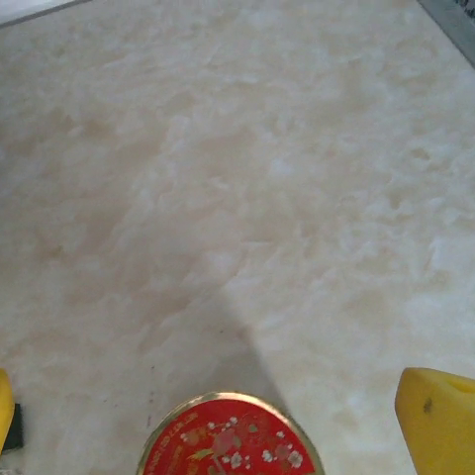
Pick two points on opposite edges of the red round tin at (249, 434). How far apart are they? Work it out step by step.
Actual span: about 7.6 cm
Opposite edges: (156, 434), (302, 434)
Apparent span = 302 - 156 = 146 px
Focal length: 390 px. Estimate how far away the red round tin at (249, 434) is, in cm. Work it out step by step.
Distance = focal length * actual span / apparent span = 390 * 7.6 / 146 = 20.3 cm
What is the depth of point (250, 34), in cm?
40.0
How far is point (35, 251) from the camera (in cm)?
32.3
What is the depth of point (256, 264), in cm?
28.4
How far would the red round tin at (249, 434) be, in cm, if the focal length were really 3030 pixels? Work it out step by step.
Distance = focal length * actual span / apparent span = 3030 * 7.6 / 146 = 157.7 cm
